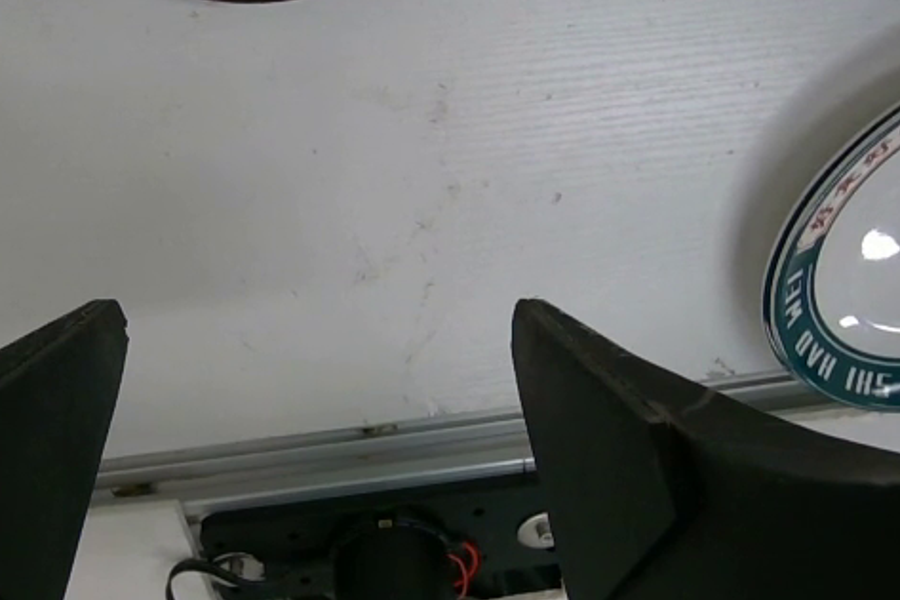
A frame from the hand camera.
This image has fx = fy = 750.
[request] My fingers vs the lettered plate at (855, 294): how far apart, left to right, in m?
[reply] 0.24 metres right
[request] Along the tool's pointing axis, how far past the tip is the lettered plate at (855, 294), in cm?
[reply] approximately 11 centimetres
